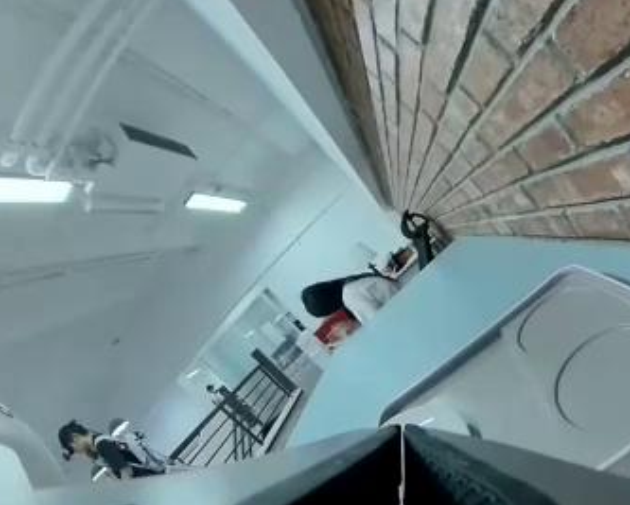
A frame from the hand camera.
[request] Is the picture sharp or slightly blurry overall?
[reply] Slightly blurry
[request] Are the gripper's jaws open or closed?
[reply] Closed
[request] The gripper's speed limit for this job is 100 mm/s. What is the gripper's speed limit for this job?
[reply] 100 mm/s
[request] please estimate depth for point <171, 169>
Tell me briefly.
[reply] 3028 millimetres or so.
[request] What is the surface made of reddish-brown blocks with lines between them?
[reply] A brick wall
